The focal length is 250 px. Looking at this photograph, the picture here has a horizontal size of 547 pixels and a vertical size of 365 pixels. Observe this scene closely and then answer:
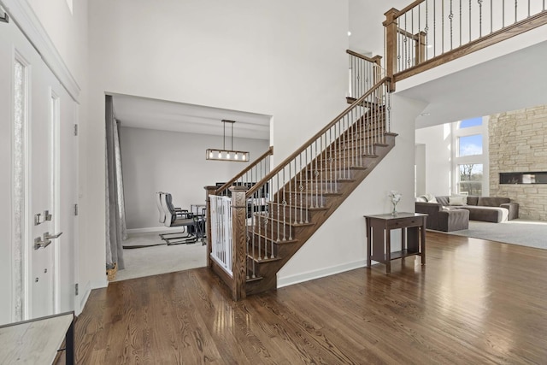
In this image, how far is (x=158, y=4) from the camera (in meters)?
3.43

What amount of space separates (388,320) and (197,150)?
6698mm

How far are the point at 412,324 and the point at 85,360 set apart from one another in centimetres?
258

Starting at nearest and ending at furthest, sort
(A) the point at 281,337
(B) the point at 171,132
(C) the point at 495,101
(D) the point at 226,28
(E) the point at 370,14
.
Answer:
(A) the point at 281,337 < (D) the point at 226,28 < (C) the point at 495,101 < (E) the point at 370,14 < (B) the point at 171,132

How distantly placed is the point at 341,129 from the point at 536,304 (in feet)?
11.6

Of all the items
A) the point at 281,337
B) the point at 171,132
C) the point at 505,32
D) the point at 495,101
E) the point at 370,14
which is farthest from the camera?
the point at 171,132

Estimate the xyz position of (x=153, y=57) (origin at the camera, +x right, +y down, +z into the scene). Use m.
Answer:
(-1.59, -1.65, 3.38)

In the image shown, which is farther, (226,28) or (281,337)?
(226,28)

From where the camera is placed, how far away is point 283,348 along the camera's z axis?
76.0 inches

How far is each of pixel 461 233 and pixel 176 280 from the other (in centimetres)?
663

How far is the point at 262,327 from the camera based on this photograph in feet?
7.25

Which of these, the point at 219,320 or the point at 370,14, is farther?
the point at 370,14

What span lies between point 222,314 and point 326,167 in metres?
2.50

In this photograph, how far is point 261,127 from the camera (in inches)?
270

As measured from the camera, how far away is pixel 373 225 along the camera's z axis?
3723mm

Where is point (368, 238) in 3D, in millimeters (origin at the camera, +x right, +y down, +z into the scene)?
(1415, 837, 3783)

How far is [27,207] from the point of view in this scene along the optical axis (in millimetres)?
1522

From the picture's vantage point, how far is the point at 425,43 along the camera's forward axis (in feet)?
15.9

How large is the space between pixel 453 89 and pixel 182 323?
4901 millimetres

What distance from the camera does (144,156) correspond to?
7.00m

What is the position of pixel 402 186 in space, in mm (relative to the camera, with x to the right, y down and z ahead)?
(2164, 71, 4258)

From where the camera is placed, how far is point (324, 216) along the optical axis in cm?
338

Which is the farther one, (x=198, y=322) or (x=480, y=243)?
(x=480, y=243)
